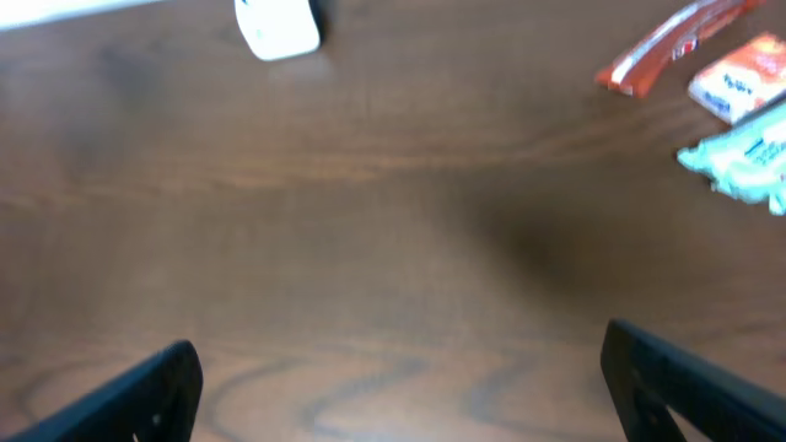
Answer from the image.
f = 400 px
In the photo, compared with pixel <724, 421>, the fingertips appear higher.
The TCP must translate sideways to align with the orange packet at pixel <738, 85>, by 29.5 centimetres right.
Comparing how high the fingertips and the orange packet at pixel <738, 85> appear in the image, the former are lower.
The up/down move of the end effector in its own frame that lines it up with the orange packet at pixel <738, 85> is 3.6 centimetres up.
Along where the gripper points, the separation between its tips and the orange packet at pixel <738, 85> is 28.3 centimetres.
